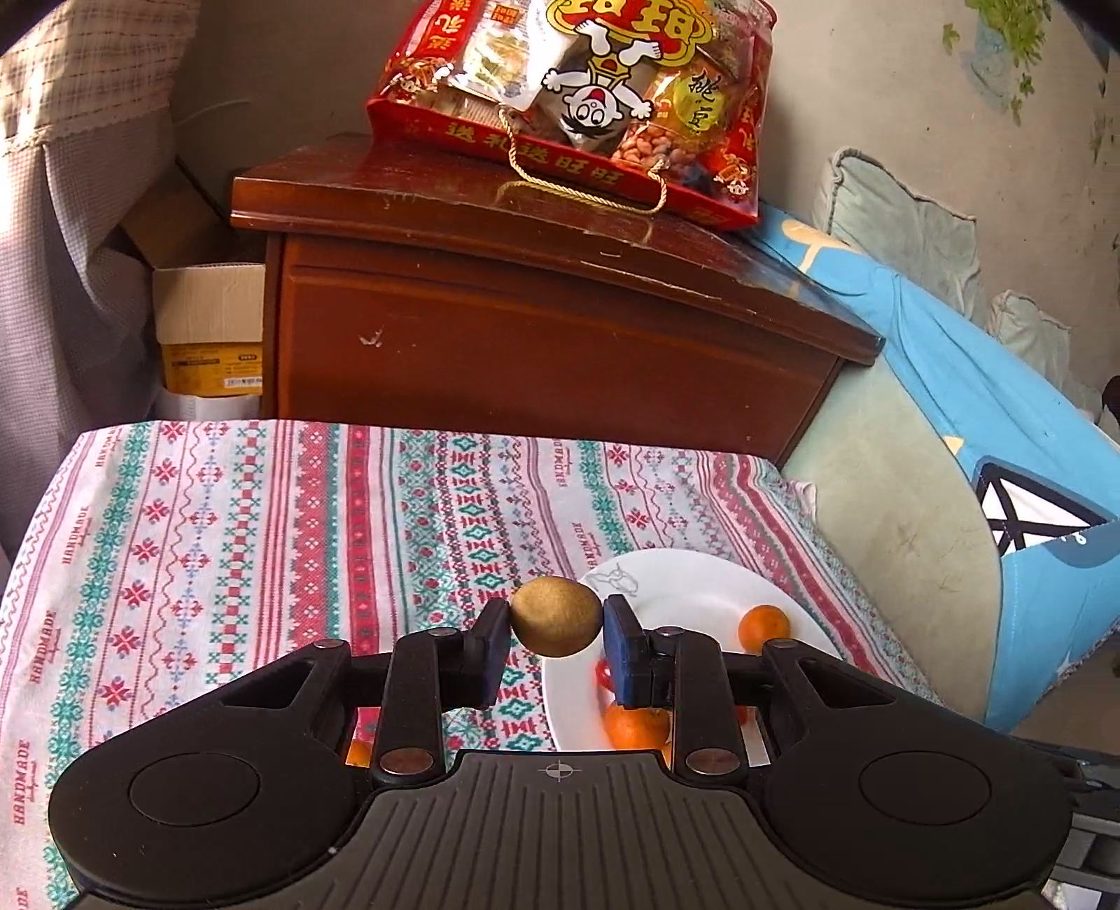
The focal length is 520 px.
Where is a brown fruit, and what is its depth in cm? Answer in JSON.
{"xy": [554, 614], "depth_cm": 14.2}
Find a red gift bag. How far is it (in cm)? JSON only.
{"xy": [639, 102], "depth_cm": 38.2}
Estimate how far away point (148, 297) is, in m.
0.333
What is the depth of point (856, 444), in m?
0.408
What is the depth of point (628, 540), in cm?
34.1
